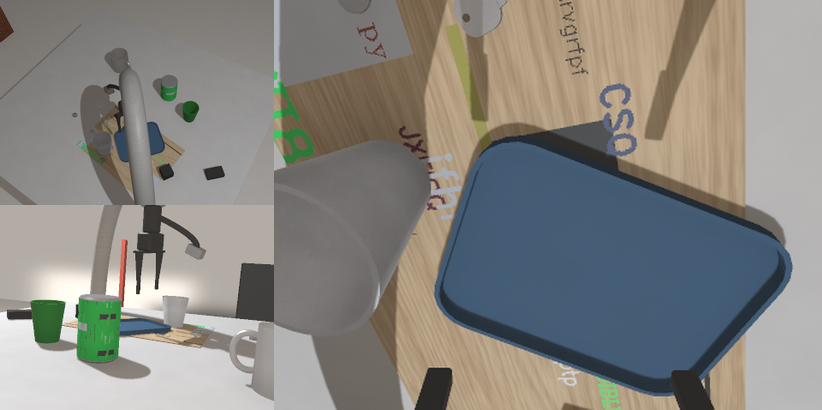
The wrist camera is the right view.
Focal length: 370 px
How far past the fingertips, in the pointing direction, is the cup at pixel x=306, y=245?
7.1cm
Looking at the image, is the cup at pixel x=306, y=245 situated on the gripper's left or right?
left
